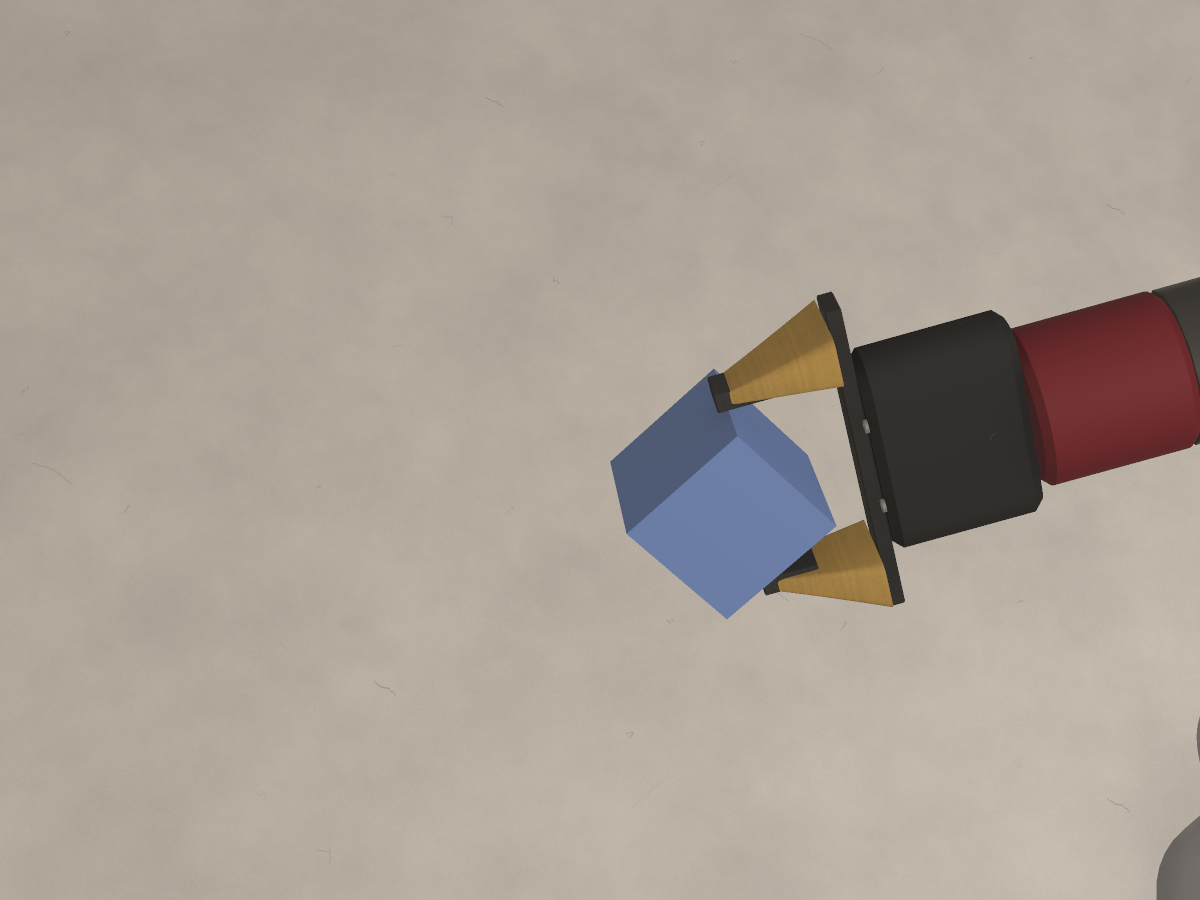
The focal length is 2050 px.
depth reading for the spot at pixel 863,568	753 millimeters
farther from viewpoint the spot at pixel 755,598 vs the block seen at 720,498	the spot at pixel 755,598
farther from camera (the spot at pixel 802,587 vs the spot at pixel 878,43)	the spot at pixel 878,43
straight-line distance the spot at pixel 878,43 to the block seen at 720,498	411 millimeters
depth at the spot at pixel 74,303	917 millimeters
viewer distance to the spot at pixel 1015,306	979 millimeters
